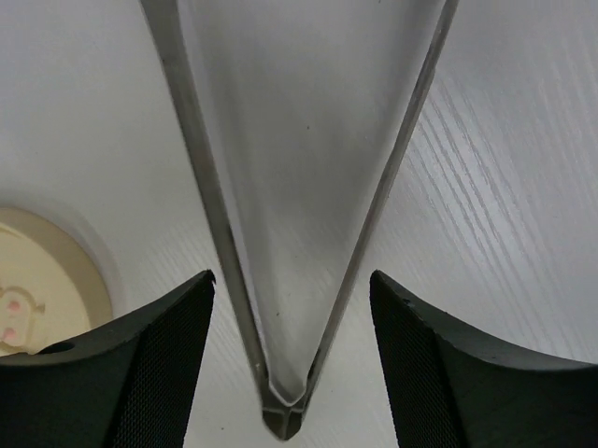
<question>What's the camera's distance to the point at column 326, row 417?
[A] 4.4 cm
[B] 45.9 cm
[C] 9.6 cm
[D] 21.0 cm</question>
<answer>[D]</answer>
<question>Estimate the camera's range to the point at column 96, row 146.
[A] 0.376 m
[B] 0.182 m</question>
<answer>[B]</answer>
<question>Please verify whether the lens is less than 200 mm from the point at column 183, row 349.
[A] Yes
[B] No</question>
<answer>[A]</answer>
